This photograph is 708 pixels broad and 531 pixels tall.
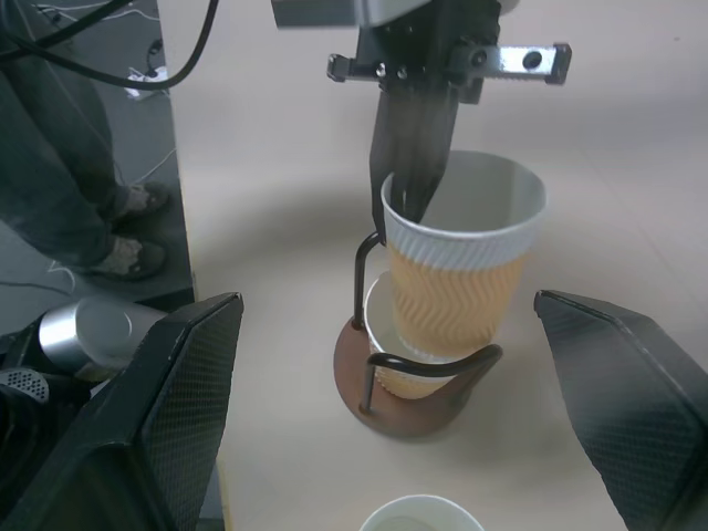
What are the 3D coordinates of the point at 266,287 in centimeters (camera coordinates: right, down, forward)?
(-6.9, 1.6, 36.6)

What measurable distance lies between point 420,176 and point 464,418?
190 mm

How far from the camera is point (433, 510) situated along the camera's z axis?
22.9 cm

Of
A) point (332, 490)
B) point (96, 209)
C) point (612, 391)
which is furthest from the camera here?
point (96, 209)

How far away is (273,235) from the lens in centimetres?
39.0

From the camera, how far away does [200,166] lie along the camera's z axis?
42.7cm

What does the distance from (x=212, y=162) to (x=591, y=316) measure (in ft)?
1.343

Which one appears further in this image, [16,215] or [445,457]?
[16,215]

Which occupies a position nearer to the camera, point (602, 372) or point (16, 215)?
point (602, 372)

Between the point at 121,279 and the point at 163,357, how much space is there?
1274 millimetres

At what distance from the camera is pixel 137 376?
0.212ft

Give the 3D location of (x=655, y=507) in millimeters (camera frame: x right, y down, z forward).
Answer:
(46, 36, 65)

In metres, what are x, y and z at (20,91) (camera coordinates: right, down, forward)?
(-0.584, -0.315, 0.767)

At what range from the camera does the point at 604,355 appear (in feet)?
0.248

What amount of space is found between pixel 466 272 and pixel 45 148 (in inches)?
37.03

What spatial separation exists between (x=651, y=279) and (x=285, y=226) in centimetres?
31.5

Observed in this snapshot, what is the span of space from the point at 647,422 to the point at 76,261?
122.1 cm

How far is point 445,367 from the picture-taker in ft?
0.687

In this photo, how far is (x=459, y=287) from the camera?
0.182 metres

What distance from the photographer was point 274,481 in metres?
0.295

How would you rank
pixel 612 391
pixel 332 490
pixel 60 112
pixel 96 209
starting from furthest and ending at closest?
1. pixel 96 209
2. pixel 60 112
3. pixel 332 490
4. pixel 612 391

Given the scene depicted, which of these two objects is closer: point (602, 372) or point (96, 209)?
point (602, 372)

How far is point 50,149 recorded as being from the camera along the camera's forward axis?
2.768 ft
